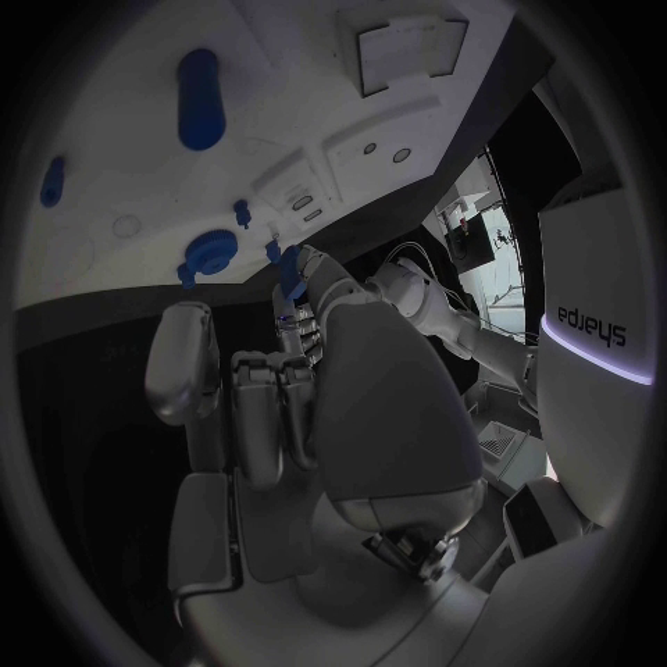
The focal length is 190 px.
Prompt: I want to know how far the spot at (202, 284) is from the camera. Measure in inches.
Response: 10.5 inches.

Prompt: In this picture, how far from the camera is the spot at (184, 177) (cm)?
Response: 8.7 centimeters.

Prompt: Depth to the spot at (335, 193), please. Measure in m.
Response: 0.202 meters.

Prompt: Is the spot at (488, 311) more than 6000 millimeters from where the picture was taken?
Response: No.

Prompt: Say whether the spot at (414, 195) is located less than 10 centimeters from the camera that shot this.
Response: No.

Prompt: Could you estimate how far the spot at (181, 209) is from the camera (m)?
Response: 0.110 meters.

